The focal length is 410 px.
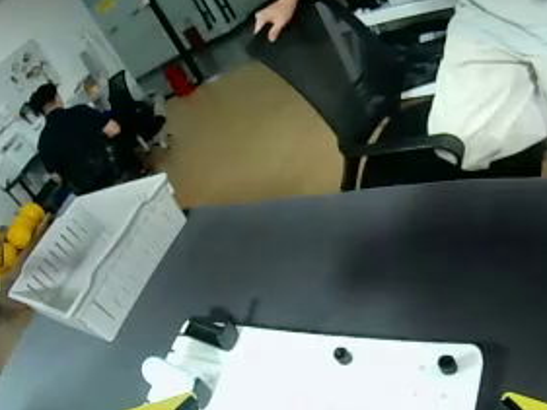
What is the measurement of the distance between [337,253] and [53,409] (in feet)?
1.453

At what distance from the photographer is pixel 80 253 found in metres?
0.743

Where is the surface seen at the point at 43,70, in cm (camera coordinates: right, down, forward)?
(-248.7, -146.1, 372.6)

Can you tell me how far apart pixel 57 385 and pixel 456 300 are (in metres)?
0.535

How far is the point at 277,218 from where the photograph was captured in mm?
491

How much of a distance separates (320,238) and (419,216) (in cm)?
10.5

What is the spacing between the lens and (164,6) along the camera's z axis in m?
3.974

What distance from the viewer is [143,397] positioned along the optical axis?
38.5 centimetres

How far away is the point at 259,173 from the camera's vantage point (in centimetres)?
225.5

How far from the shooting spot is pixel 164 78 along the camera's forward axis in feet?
15.120

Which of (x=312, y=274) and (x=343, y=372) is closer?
(x=343, y=372)

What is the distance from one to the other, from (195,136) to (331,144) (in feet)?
5.108

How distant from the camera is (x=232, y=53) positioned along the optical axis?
4213 millimetres

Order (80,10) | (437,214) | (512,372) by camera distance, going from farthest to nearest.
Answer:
1. (80,10)
2. (437,214)
3. (512,372)

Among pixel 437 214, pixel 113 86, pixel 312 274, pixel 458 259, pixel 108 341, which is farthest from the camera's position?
pixel 113 86

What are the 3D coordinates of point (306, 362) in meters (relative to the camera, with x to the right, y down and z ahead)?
(0.023, 0.123, 0.307)

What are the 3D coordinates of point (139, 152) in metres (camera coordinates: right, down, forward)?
(-1.192, -0.478, 3.493)

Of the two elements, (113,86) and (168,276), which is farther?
(113,86)

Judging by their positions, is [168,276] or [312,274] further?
[168,276]

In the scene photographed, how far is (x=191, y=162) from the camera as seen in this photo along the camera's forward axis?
2.921m

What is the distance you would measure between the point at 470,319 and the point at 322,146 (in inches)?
75.24

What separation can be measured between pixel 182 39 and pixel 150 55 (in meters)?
0.444

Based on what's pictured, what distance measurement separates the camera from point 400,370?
25.9 cm
